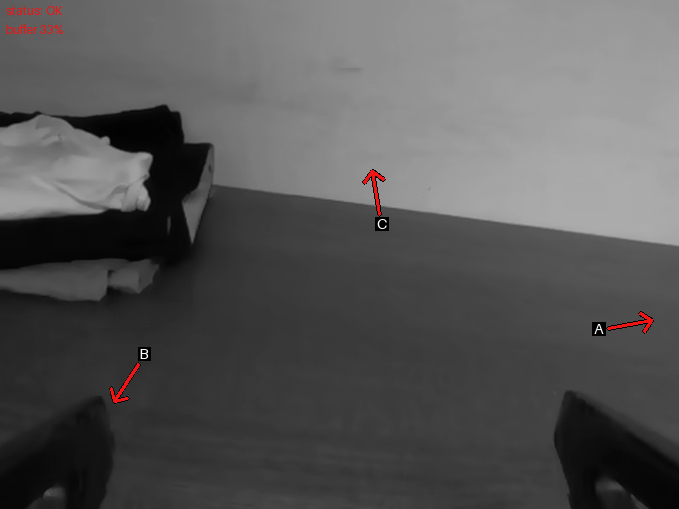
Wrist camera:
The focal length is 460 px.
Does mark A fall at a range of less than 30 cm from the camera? No.
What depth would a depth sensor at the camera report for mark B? 30 cm.
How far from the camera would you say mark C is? 61 cm.
